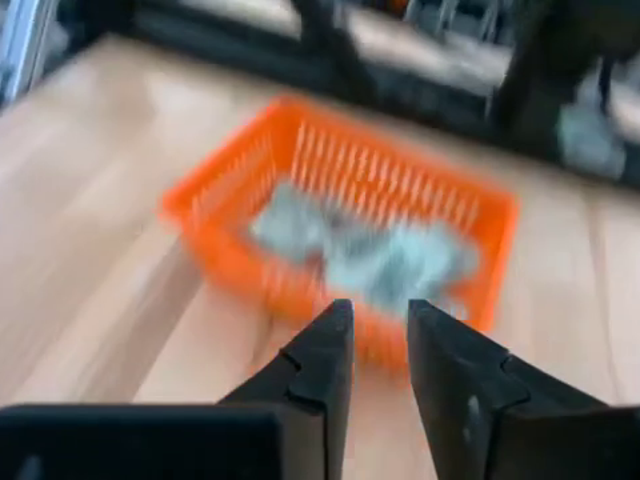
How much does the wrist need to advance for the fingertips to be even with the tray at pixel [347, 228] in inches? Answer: Around 6.1 inches forward.
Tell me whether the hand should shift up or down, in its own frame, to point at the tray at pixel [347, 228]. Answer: It's down in the gripper's frame.
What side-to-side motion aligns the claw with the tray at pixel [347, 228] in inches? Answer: It's 0.2 inches left.
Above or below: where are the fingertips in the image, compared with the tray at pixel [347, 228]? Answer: The fingertips appear below the tray at pixel [347, 228] in the image.
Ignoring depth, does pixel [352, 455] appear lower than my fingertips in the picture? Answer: Yes.
